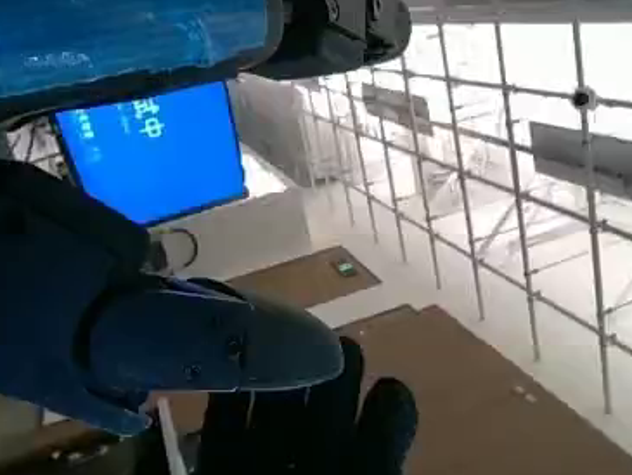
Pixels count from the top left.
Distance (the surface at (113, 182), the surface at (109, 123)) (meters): 0.13
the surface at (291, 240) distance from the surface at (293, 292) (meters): 0.50
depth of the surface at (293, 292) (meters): 4.47
